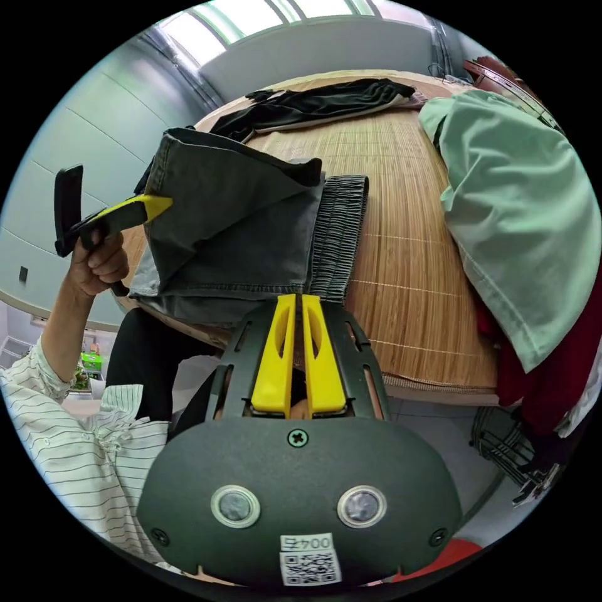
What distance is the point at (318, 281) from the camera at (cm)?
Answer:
19.3 centimeters
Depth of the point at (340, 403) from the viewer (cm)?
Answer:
6.0 centimeters
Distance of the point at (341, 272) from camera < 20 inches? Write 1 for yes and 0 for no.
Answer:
1
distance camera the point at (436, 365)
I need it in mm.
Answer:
156 millimeters
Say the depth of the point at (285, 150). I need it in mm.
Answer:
326 millimeters
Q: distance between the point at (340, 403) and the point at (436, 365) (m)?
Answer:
0.172 meters
